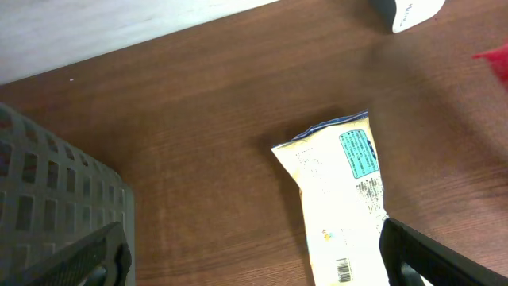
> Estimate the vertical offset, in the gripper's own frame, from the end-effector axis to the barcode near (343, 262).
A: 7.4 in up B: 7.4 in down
B
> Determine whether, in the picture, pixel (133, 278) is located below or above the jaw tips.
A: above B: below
B
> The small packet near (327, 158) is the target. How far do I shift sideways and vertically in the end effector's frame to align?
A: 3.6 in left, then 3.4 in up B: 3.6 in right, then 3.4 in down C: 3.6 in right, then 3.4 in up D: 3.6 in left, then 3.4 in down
B
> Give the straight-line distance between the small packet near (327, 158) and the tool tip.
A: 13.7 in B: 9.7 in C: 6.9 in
B
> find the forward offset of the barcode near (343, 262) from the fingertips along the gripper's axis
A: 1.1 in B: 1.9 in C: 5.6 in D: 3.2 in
C
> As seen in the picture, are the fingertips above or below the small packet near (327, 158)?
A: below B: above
A
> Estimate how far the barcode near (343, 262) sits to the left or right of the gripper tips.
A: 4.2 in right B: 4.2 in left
A
